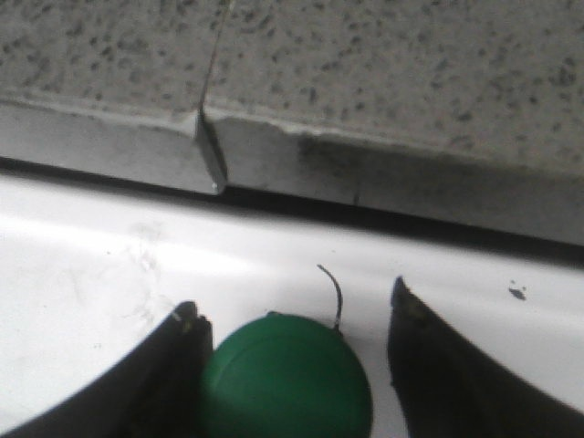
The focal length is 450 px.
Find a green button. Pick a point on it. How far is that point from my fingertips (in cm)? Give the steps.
Where the fingertips would meet: at (300, 331), depth ~ 11.7 cm
Green button: at (285, 378), depth ~ 9.5 cm
Ahead = object depth - fingertip depth = 9.5 - 11.7 = -2.2 cm
Right of the fingertips ~ -0.4 cm
Down from the fingertips ~ 0.4 cm
Distance = sqrt(ahead**2 + right**2 + down**2) = sqrt((-2.2)**2 + (-0.4)**2 + 0.4**2) = 2.3 cm
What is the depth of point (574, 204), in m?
0.108
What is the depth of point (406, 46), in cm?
10.2
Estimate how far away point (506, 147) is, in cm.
9.5
